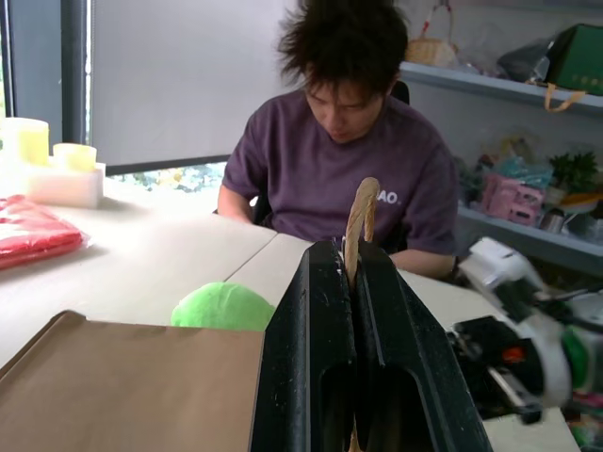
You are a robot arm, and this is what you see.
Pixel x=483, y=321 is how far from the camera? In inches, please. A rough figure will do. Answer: 11
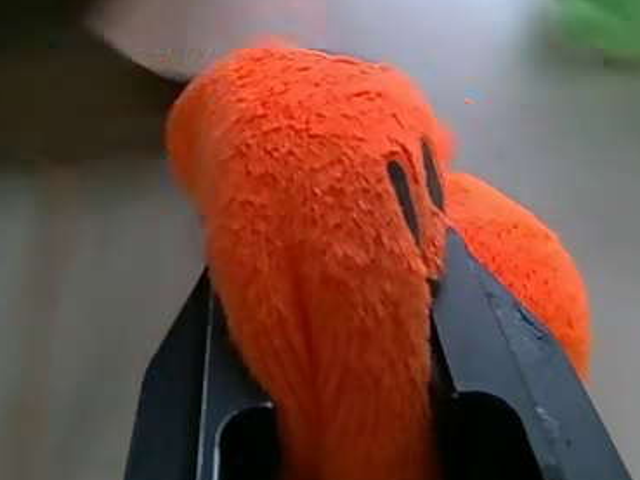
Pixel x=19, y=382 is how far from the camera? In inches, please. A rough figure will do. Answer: 6
